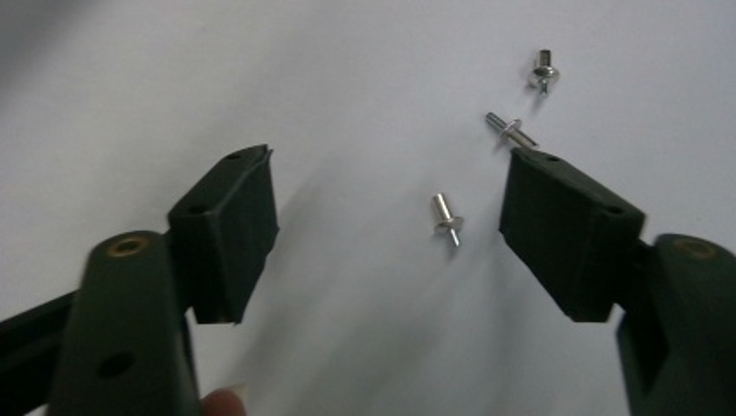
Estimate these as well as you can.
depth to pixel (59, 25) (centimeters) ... 13
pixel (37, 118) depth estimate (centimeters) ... 13
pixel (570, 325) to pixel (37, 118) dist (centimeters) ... 18
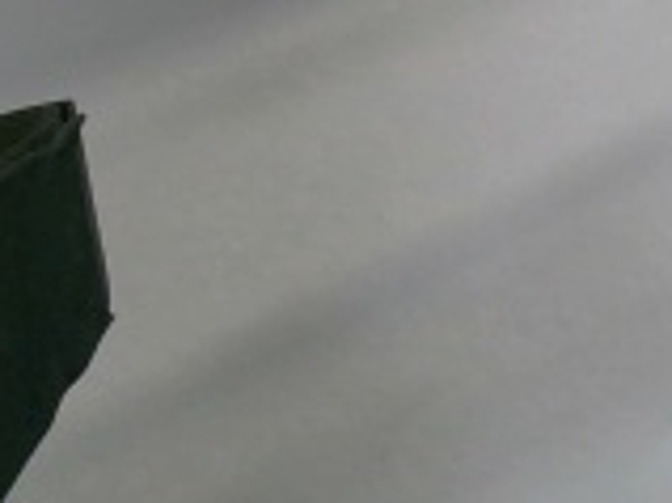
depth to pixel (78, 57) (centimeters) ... 19
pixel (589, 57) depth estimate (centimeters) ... 19
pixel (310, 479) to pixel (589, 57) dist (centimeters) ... 10
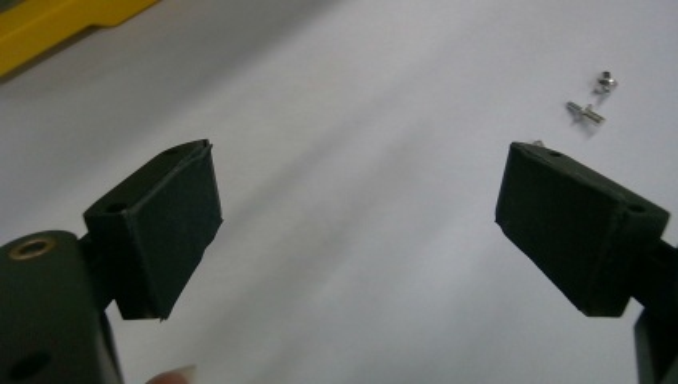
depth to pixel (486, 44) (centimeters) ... 19
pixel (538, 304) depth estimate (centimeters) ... 15
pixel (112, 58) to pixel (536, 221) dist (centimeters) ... 22
